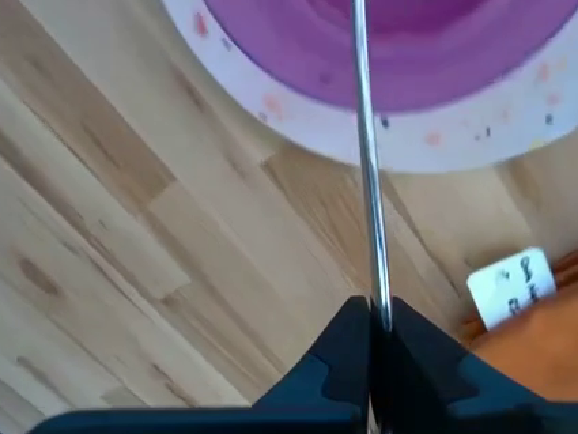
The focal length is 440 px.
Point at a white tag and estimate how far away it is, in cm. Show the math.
Pixel: (513, 282)
Endpoints: (474, 304), (549, 267)
Span in pixels = sqrt((549 - 474)**2 + (304 - 267)**2) = 84 px
Real span ~ 3.7 cm
Depth = focal length * real span / span in pixels = 440 * 3.7 / 84 = 19.4 cm
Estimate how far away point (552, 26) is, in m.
0.155
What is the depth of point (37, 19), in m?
0.208
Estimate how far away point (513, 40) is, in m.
0.161
